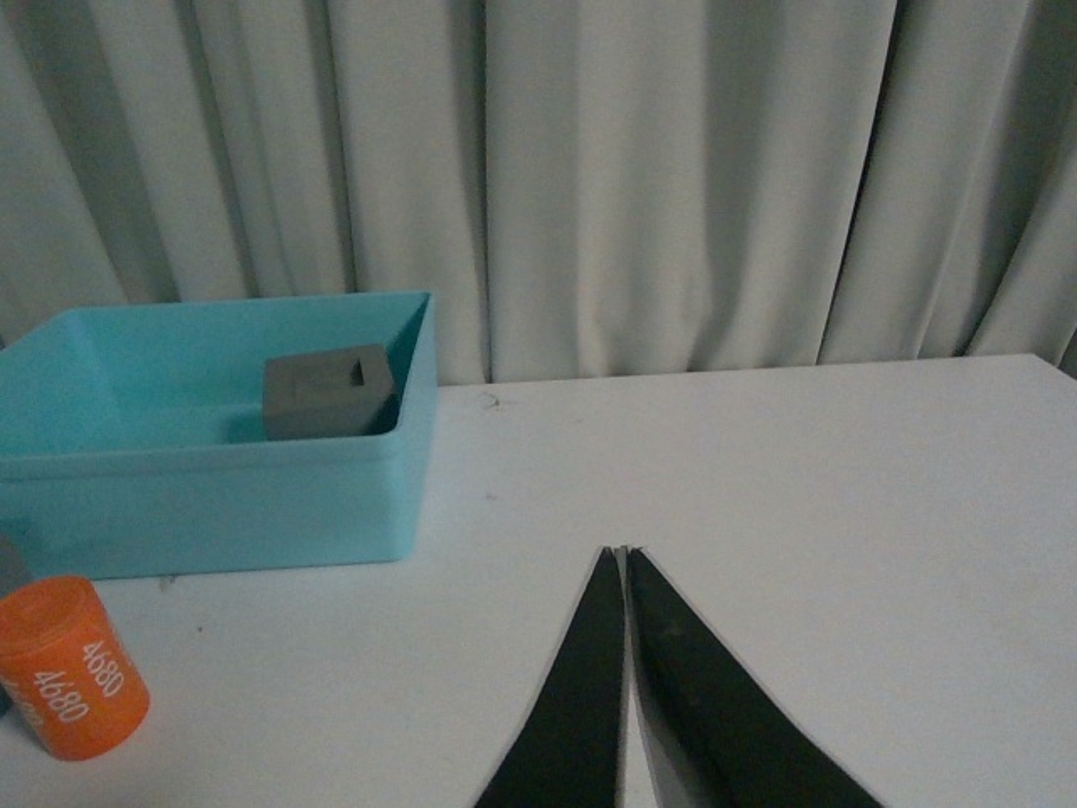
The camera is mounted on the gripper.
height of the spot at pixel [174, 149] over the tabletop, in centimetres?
22.4 centimetres
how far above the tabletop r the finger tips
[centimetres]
24.2 centimetres
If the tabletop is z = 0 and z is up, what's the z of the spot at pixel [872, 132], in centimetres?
21.7 centimetres
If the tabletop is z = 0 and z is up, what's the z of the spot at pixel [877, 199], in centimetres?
16.5 centimetres
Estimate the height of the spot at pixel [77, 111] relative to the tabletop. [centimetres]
25.1 centimetres
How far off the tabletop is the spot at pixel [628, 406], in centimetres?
0.0 centimetres
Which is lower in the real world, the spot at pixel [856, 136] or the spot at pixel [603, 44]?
the spot at pixel [856, 136]
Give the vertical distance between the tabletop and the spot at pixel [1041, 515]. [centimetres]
0.0 centimetres
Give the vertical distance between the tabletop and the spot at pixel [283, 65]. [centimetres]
28.0 centimetres
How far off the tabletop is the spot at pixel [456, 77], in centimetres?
26.6 centimetres
